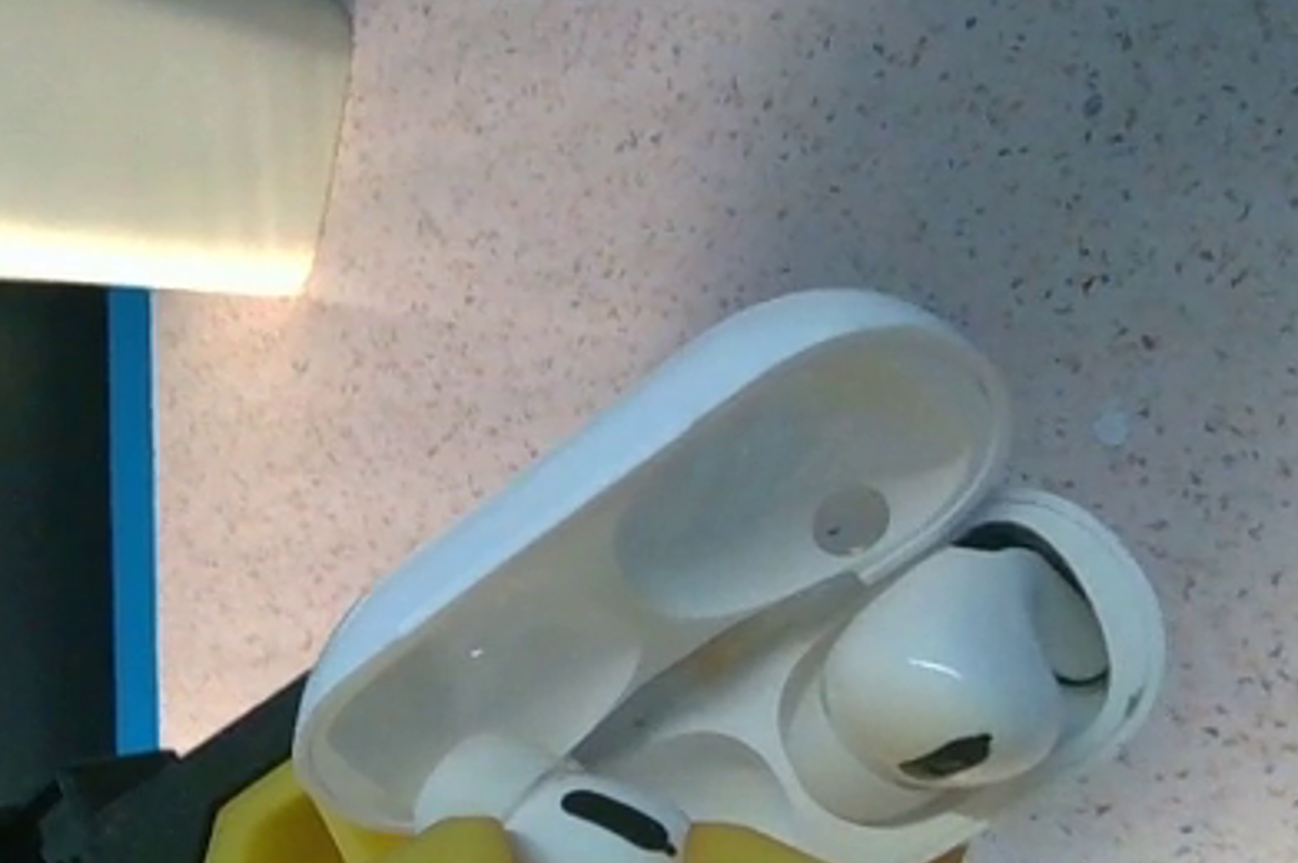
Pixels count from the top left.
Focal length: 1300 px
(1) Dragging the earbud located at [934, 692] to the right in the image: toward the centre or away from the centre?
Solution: away from the centre
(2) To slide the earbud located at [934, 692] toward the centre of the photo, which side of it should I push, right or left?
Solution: right
